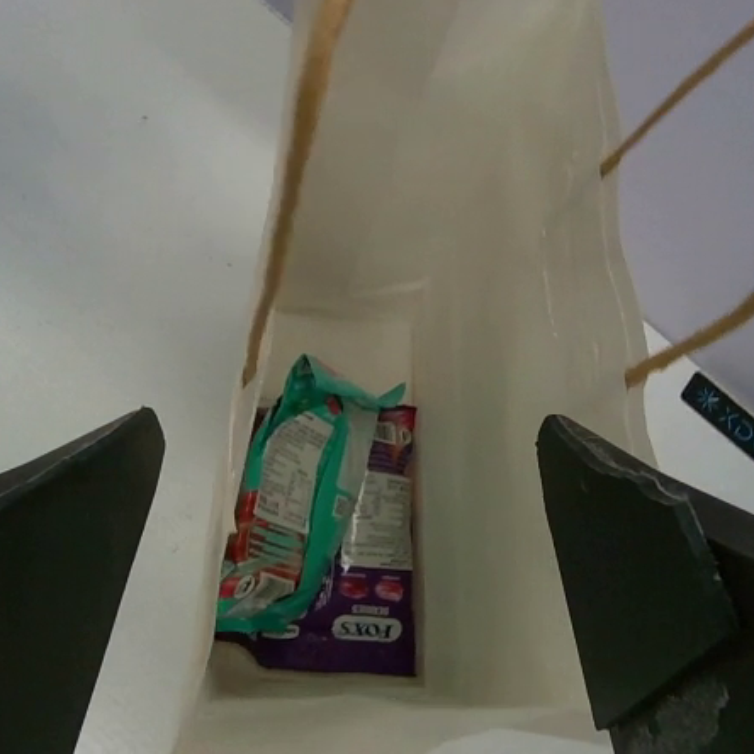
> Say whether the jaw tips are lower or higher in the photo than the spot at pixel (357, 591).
higher
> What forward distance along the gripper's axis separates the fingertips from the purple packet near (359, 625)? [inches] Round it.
approx. 2 inches
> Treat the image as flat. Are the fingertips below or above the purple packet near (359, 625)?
above
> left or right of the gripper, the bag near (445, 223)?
right
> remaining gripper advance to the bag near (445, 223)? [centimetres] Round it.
approx. 22 centimetres
